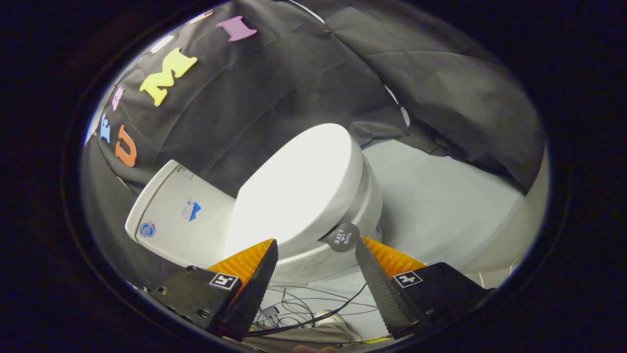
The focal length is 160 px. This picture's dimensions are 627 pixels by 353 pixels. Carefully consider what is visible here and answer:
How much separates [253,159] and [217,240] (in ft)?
2.367

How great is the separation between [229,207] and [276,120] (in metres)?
0.642

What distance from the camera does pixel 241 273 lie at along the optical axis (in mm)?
78

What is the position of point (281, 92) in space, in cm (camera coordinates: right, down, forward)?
(-20.8, -56.8, 76.6)

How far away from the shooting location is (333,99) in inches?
32.39

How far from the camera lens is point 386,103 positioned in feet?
2.512

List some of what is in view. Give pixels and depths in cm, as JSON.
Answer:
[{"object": "black cloth wall", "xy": [274, 78], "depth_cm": 68.6}]

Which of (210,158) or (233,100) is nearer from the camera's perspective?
(233,100)

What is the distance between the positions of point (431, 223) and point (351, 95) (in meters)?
0.841

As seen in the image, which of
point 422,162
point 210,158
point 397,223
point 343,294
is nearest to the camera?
point 343,294

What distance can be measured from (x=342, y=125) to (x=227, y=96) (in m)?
0.751

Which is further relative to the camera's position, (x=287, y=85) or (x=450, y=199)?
(x=287, y=85)

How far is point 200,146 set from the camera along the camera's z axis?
2.507ft

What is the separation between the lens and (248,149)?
928mm

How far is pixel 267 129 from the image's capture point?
2.936ft

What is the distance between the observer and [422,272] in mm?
64

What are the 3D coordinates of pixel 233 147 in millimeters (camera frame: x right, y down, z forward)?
(-535, -224, 879)

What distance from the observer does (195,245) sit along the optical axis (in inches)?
11.78
